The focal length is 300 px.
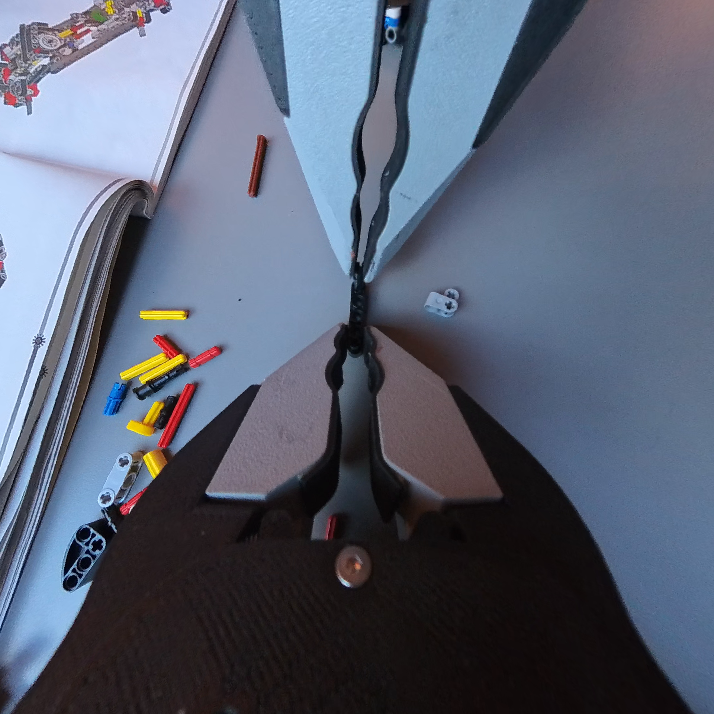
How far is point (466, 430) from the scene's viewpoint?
0.262 feet

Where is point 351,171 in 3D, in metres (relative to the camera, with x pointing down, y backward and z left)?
(-0.063, -0.101, 0.002)

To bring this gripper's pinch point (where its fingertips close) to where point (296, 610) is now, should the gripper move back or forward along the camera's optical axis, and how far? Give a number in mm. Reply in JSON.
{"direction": "back", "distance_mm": 107}

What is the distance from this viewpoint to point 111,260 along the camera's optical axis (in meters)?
0.15

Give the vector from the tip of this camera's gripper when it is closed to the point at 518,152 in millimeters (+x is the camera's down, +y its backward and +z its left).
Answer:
(-106, -24, -96)

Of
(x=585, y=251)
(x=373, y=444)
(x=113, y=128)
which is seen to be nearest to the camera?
(x=373, y=444)

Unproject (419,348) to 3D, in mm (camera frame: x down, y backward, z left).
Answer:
(-4, -152, -32)

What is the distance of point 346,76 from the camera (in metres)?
0.08

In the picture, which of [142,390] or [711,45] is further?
[711,45]

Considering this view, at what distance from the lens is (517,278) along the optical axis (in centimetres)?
15.9

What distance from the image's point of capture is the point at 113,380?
15.1 cm

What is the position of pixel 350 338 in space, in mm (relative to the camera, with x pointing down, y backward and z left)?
(-9, -148, 3)

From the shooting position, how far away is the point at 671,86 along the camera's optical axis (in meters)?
0.18

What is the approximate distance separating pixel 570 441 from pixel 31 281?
0.26 meters

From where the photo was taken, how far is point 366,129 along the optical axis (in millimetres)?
184

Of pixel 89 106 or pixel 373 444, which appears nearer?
pixel 373 444

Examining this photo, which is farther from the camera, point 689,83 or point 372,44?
point 689,83

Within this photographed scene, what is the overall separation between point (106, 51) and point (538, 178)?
0.29m

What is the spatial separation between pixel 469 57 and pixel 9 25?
1.077 feet

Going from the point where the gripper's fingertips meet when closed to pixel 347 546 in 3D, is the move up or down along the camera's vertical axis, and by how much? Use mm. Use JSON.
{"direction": "down", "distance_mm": 48}

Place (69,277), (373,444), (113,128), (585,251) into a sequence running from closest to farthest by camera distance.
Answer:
(373,444) → (69,277) → (585,251) → (113,128)

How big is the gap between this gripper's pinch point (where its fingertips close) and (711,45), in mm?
294

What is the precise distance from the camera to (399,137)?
0.338ft

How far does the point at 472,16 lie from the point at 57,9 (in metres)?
0.31

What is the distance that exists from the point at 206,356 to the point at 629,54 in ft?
1.04

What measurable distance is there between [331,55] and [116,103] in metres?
0.19

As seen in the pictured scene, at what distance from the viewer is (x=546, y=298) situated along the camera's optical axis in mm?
156
